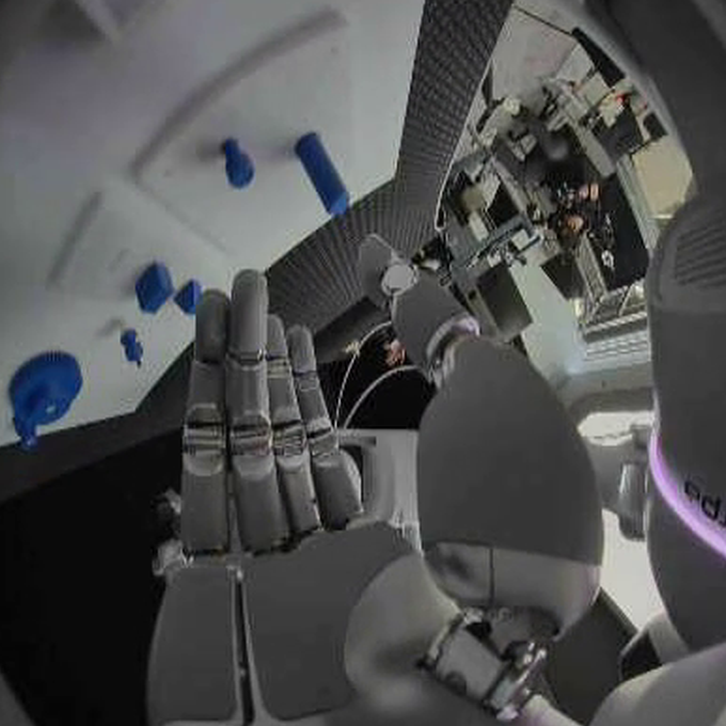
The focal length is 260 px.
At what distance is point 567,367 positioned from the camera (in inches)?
113.44

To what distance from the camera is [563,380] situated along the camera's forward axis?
298.5 centimetres

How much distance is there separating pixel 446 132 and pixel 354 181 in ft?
0.374

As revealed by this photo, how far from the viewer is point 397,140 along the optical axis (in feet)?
0.616

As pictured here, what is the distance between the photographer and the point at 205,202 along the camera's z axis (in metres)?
0.121

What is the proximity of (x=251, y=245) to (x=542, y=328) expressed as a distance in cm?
356.7

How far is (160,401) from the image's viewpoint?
1.002 ft

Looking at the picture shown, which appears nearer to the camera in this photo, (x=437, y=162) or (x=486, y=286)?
(x=437, y=162)

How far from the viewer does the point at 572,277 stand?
216.2 cm

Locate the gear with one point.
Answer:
(44, 390)

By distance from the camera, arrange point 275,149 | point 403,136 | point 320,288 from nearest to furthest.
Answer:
point 275,149 → point 403,136 → point 320,288

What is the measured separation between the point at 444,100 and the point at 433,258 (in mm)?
1509

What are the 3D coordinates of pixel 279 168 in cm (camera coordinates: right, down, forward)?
(-5.3, -10.0, 13.9)

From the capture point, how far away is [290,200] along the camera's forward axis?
0.175 metres

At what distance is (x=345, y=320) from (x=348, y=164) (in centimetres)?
113.4

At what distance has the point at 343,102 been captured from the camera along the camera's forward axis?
0.402 feet

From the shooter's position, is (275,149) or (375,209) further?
(375,209)

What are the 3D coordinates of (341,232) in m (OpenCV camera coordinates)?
(-0.026, -0.124, 0.284)
